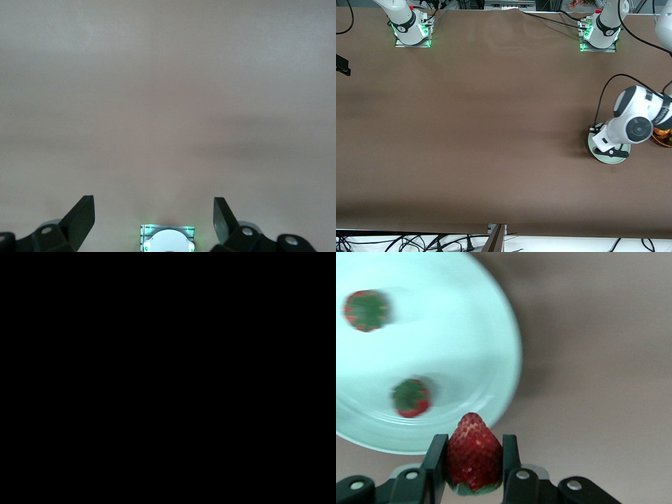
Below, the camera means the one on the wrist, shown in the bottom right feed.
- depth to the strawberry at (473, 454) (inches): 5.3
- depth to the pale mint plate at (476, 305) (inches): 9.0
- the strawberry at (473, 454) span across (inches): 1.1
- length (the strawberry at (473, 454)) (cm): 3.8
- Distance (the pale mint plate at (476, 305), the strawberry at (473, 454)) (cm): 12.1
